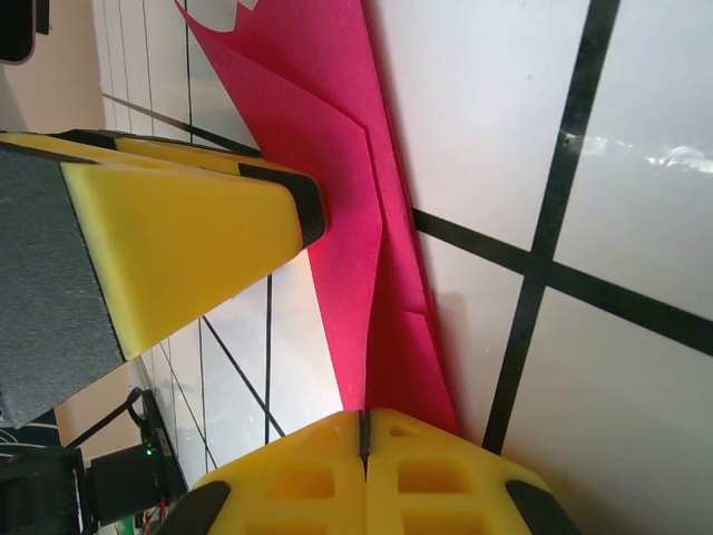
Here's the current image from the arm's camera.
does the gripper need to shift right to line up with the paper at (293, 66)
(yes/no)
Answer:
no
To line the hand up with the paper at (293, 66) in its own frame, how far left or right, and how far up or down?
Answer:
left 1.8 cm and up 6.9 cm
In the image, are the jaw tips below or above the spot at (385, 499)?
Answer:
above
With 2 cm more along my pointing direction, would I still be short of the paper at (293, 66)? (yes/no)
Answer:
yes
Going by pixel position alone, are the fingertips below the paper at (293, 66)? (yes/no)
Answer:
yes
